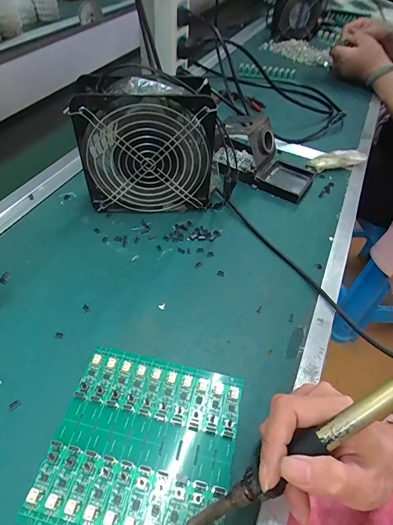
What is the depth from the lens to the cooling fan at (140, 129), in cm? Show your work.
Edge pixels: (63, 113), (216, 113)
Actual size across the view ≈ 18.3 cm
Apparent size = 216 - 63 = 153 px
Focal length ≈ 330 px
Distance from the camera = focal length * actual size / apparent size = 330 * 18.3 / 153 = 39.5 cm
